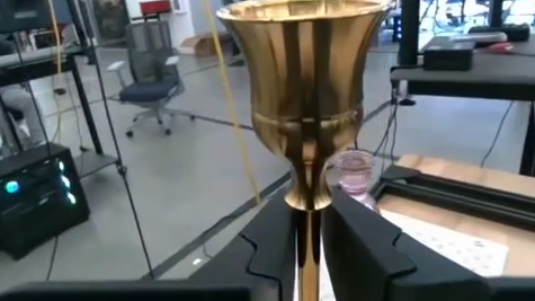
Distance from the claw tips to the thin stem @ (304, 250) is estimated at 1.7 cm.
